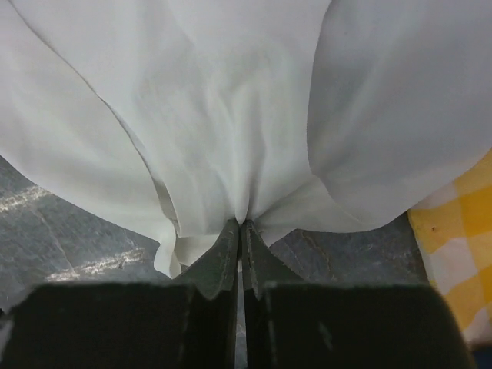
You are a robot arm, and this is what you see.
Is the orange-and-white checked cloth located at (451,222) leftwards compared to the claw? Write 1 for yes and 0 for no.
0
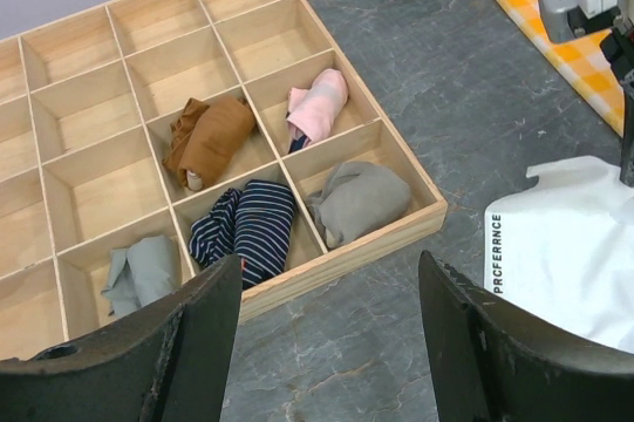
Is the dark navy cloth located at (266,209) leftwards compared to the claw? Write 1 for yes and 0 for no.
1
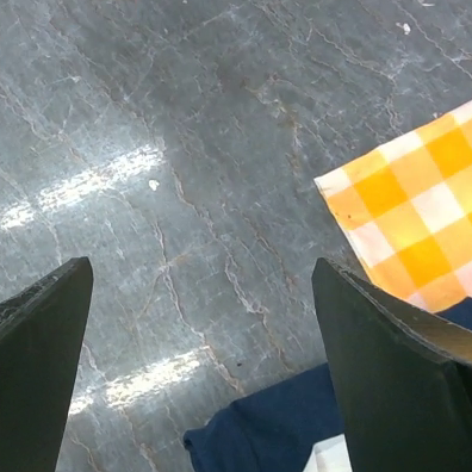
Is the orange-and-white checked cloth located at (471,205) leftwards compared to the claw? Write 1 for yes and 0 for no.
0
